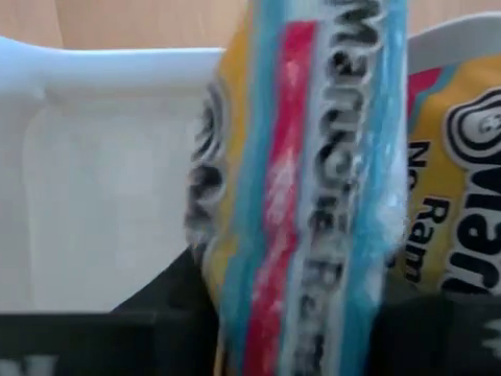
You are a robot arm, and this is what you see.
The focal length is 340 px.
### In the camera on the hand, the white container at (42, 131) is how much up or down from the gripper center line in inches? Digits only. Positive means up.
1.1

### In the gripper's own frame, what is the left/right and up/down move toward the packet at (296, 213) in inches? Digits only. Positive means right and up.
(0.1, 1.2)

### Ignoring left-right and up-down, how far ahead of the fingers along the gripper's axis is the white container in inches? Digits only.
2.1

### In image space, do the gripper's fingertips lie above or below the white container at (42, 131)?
below

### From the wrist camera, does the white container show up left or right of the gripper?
left

